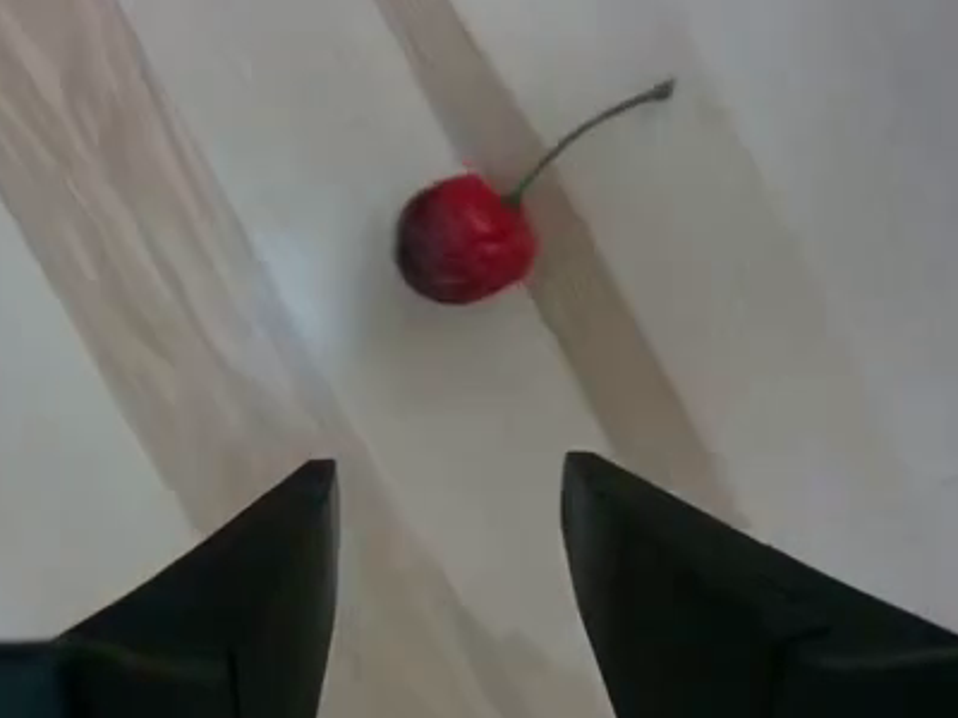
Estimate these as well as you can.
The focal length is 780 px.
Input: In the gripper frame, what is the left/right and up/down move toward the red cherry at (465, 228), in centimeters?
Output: right 0.5 centimeters / up 3.1 centimeters
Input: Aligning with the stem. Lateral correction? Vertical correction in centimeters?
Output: right 3.8 centimeters / up 5.3 centimeters
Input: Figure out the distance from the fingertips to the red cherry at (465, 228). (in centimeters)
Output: 4.3 centimeters
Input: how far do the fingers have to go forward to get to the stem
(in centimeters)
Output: 4.1 centimeters
